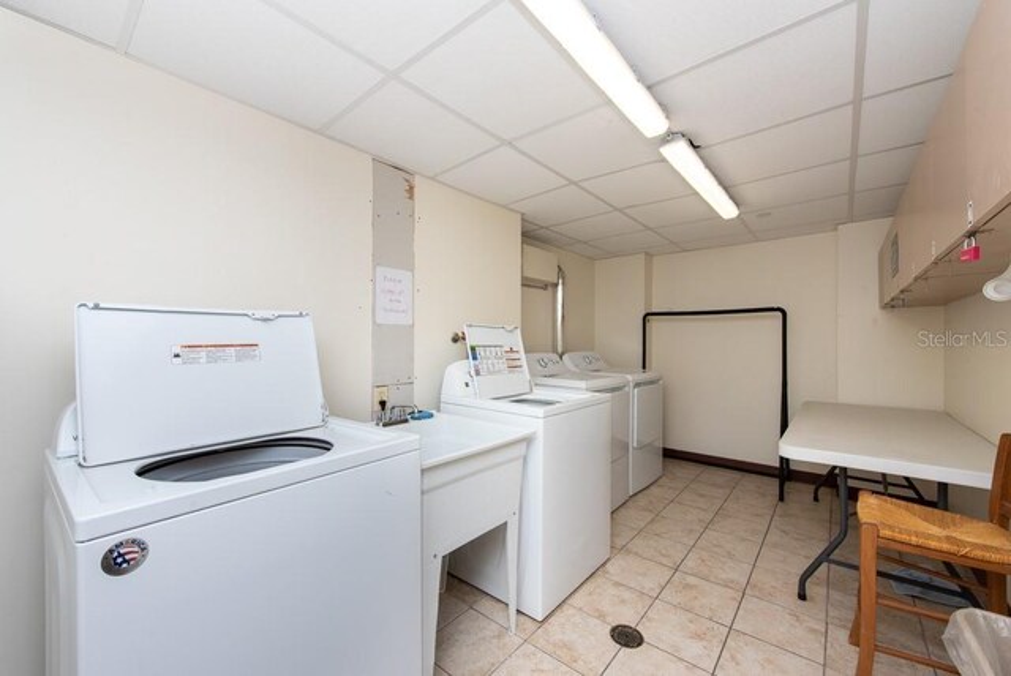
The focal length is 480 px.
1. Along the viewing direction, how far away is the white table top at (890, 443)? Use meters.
1.924 m
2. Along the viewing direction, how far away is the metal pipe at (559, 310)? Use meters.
3.361 m
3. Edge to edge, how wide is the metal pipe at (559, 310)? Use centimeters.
6.7 cm
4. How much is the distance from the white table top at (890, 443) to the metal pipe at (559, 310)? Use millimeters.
1952 mm
